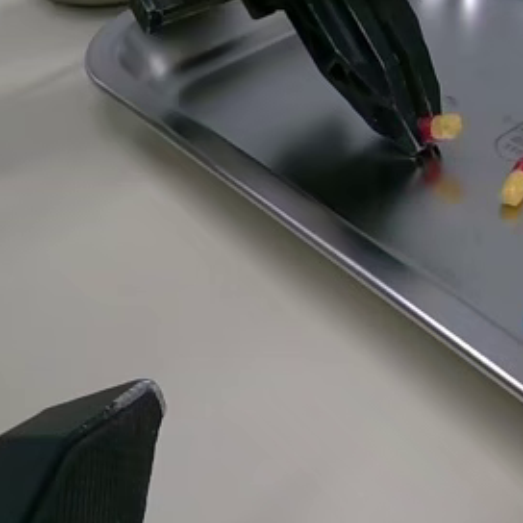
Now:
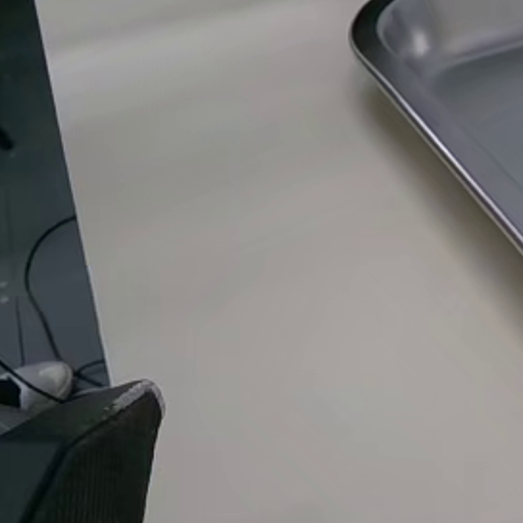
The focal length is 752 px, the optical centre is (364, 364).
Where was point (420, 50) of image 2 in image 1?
[159, 72]
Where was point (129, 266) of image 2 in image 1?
out of view
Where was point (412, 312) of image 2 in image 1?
[208, 309]
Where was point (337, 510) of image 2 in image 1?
[182, 499]
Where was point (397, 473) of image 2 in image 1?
[229, 452]
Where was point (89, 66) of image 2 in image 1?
out of view
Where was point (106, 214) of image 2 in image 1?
out of view
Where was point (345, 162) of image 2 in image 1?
[111, 189]
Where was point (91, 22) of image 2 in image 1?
out of view
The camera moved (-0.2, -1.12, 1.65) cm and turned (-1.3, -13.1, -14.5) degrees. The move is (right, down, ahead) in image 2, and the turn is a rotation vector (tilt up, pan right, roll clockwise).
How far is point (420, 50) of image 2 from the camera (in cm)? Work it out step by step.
Match in image 1: (159, 72)
Lens distortion: small
Corrected for the turn = (159, 72) rotated by (1.3, 13.1, 14.5) degrees = (413, 39)
Parallax in y = 39 - 50 = -11 px
Pixels from centre = 39 - 364 = -325 px
Depth = (focal length · move down - pixels from centre · move ahead) / parallax = (752 · (-1.12) - (-325) · 1.65) / (-11) = (-842.24 - (-536.25)) / (-11) = -305.99 / (-11) = 27.8 cm
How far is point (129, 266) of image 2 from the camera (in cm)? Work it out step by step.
Match in image 1: out of view, so can't triangulate
Estimated depth ≈ 22.9 cm
